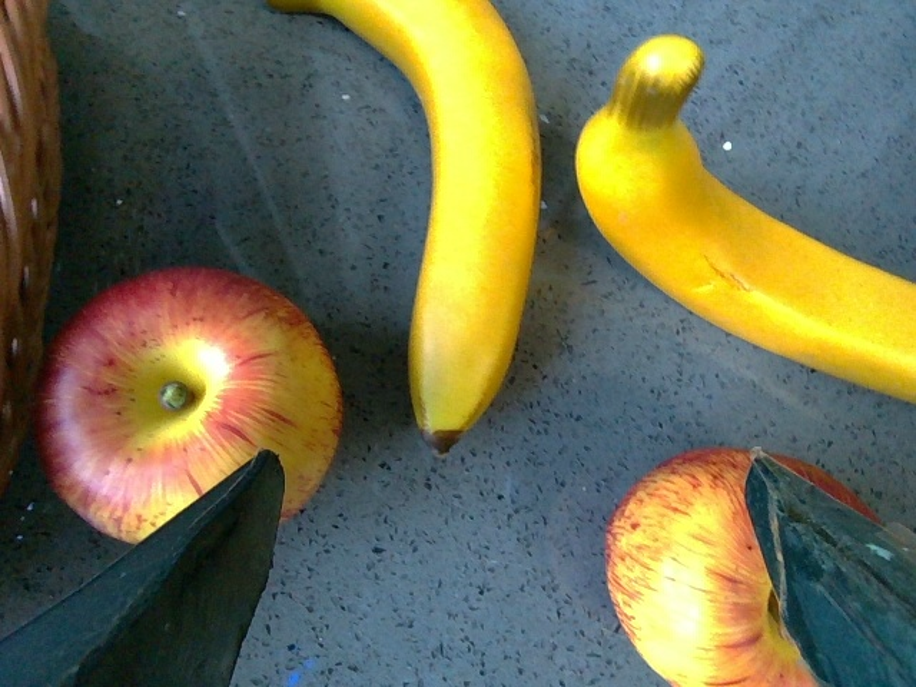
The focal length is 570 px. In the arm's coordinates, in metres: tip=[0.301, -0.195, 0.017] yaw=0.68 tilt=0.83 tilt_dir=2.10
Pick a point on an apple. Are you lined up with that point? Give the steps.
Apple: at (189, 368)
Going straight down, the gripper lands at: (428, 495)
Offset right in the image ~ -0.067 m
Offset up in the image ~ 0.024 m
Image right, in the arm's axes = (cos(yaw), sin(yaw)) = (cos(0.68), sin(0.68)) = (0.778, 0.629)
Image up, in the arm's axes = (-sin(yaw), cos(yaw)) = (-0.629, 0.778)
Move = offset right * image right + offset up * image up = -0.067 * (0.778, 0.629) + 0.024 * (-0.629, 0.778) = (-0.067, -0.023) m
Target = tip + move = (0.301, -0.195) + (-0.067, -0.023) = (0.234, -0.218) m
Length of the move = sqrt((-0.067)**2 + (-0.023)**2) = 0.071 m
Lined up (within 0.02 m)? 0.071 >= 0.02, so no
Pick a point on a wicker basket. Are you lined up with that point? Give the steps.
Wicker basket: at (30, 128)
Going straight down, the gripper lands at: (428, 495)
Offset right in the image ~ -0.108 m
Offset up in the image ~ 0.077 m
Image right, in the arm's axes = (cos(yaw), sin(yaw)) = (cos(0.68), sin(0.68)) = (0.778, 0.629)
Image up, in the arm's axes = (-sin(yaw), cos(yaw)) = (-0.629, 0.778)
Move = offset right * image right + offset up * image up = -0.108 * (0.778, 0.629) + 0.077 * (-0.629, 0.778) = (-0.132, -0.008) m
Target = tip + move = (0.301, -0.195) + (-0.132, -0.008) = (0.169, -0.203) m
Length of the move = sqrt((-0.132)**2 + (-0.008)**2) = 0.132 m
Lined up (within 0.02 m)? 0.132 >= 0.02, so no
